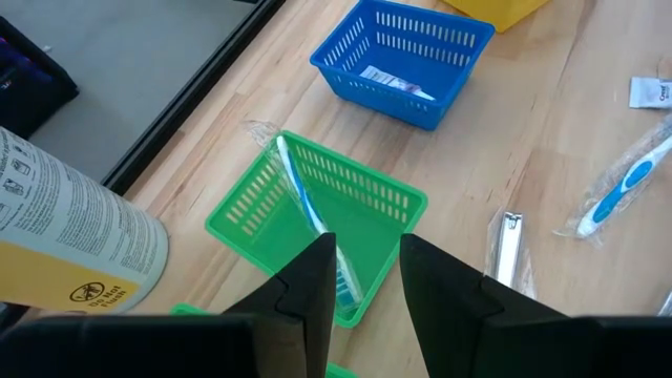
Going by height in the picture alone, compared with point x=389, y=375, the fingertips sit higher.
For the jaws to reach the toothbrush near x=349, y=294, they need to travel 0.1 inches to the left, 4.5 inches down and 5.1 inches forward.
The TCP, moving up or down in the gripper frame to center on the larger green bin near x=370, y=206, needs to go 2.5 inches down.
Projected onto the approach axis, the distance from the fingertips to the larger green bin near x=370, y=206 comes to 7.5 inches.
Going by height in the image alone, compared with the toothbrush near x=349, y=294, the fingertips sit higher.
